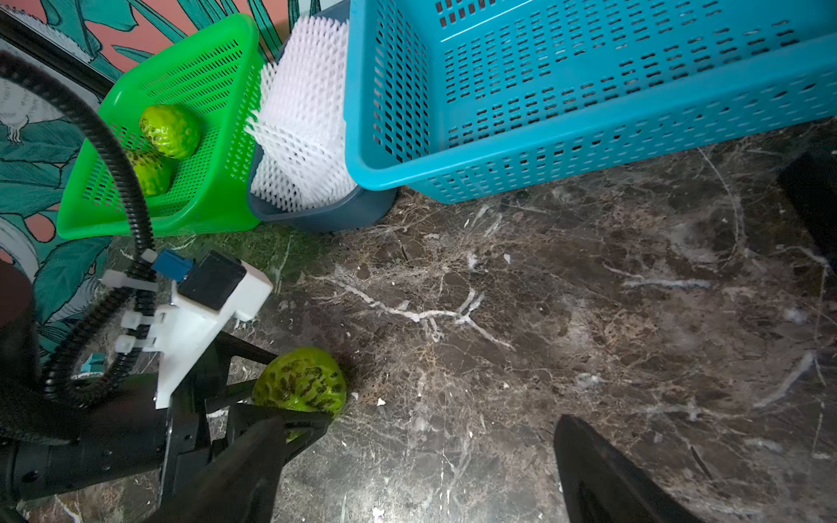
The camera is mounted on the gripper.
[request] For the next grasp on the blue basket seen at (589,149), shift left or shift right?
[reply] Right.
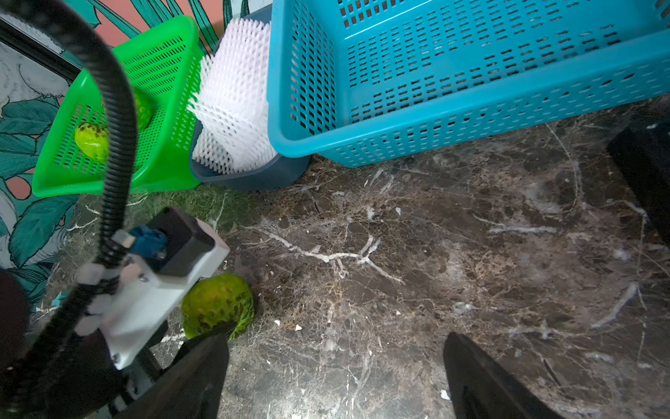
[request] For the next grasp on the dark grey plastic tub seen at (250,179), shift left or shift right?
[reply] Left.
